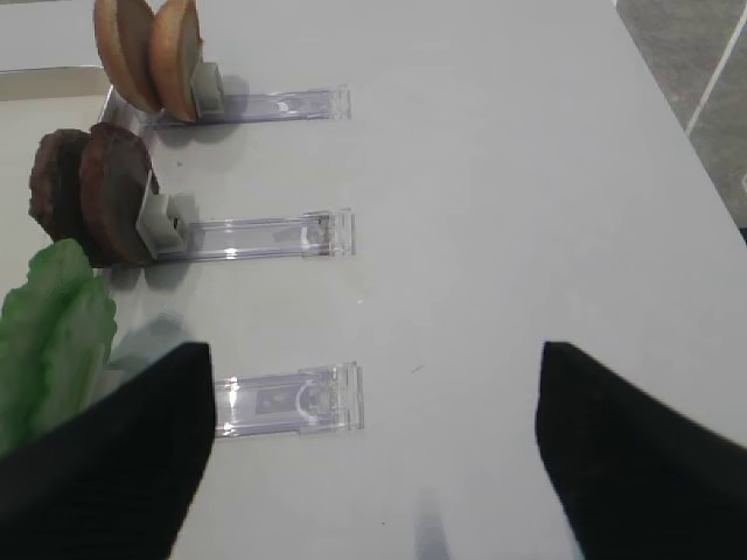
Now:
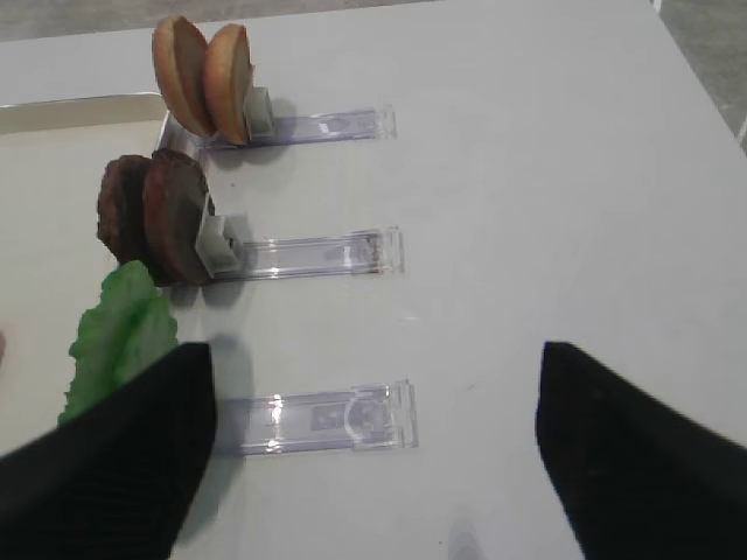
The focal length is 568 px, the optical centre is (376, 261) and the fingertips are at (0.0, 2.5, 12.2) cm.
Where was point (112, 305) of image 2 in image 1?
[41, 284]
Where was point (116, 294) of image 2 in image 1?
[45, 273]
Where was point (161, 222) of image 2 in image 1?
[99, 199]
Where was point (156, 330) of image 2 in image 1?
[91, 312]
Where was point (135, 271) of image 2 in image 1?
[68, 250]
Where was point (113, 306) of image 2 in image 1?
[42, 285]
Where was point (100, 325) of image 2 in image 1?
[26, 306]
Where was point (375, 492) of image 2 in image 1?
[321, 475]
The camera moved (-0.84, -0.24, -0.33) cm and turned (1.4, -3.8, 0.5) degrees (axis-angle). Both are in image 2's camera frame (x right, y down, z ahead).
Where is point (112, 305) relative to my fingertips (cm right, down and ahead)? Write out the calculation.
Match in image 1: (41, 284)
Lens distortion: small
With the camera's turn undone = (41, 284) rotated by (-1.4, 3.8, -0.5) degrees = (90, 300)
Shift in x = 90 − 112 = -22 px
Pixels from centre = 90 − 376 = -286 px
Depth = (focal length × move right − pixels from centre × move ahead) ÷ shift = (568 × (-0.84) − (-286) × (-0.33)) ÷ (-22) = (-477.12 − 94.38) ÷ (-22) = -571.5 ÷ (-22) = 26.0 cm
Right of the camera = (x − centre x) × depth ÷ focal length = (112 − 376) × 26.0 ÷ 568 = -12.1 cm
Down from the camera = (y − centre y) × depth ÷ focal length = (305 − 261) × 26.0 ÷ 568 = 2.0 cm
Offset = (right, down, depth) − fingertips = (-12.1, 2.0, 26.0) − (0.0, 2.5, 12.2) = (-12.1, -0.5, 13.8) cm
Between the fingers? no
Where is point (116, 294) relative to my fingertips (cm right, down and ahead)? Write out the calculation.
Match in image 1: (45, 273)
Lens distortion: small
With the camera's turn undone = (45, 273) rotated by (-1.4, 3.8, -0.5) degrees = (94, 289)
Shift in x = 94 − 116 = -22 px
Pixels from centre = 94 − 376 = -282 px
Depth = (focal length × move right − pixels from centre × move ahead) ÷ shift = (568 × (-0.84) − (-282) × (-0.33)) ÷ (-22) = (-477.12 − 93.06) ÷ (-22) = -570.18 ÷ (-22) = 25.9 cm
Right of the camera = (x − centre x) × depth ÷ focal length = (116 − 376) × 25.9 ÷ 568 = -11.9 cm
Down from the camera = (y − centre y) × depth ÷ focal length = (294 − 261) × 25.9 ÷ 568 = 1.5 cm
Offset = (right, down, depth) − fingertips = (-11.9, 1.5, 25.9) − (0.0, 2.5, 12.2) = (-11.9, -1.0, 13.7) cm
Between the fingers? no
